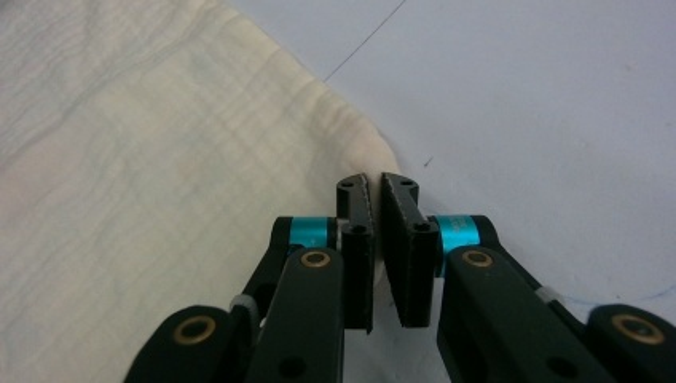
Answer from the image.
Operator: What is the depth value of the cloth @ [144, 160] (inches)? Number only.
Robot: 5.6
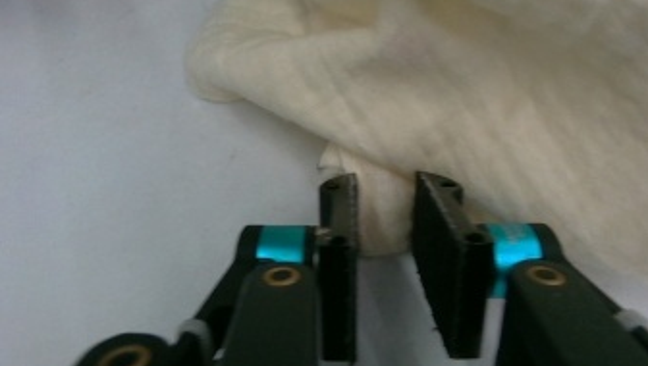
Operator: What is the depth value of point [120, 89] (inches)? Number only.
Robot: 5.9
